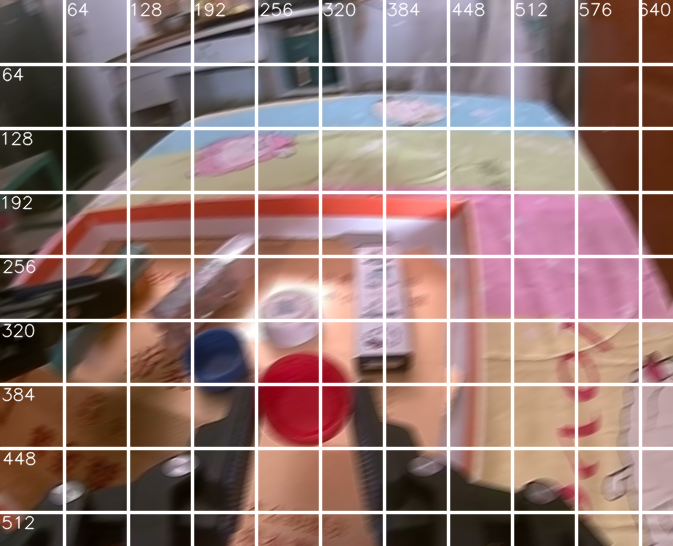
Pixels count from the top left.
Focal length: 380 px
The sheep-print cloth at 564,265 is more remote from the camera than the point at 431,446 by 6.9 centimetres.
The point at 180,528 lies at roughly 6.1 centimetres from the camera.
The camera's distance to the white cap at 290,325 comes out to 17.9 centimetres.
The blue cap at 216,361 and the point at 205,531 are 11.7 centimetres apart.
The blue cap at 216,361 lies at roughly 17.5 centimetres from the camera.
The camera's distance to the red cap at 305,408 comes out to 11.4 centimetres.
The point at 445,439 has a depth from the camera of 14.0 centimetres.
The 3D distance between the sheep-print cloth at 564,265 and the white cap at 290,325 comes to 16.8 centimetres.
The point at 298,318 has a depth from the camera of 18.1 centimetres.
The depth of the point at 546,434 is 13.6 centimetres.
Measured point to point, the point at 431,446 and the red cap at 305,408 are 6.0 centimetres apart.
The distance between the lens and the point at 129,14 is 173.8 centimetres.
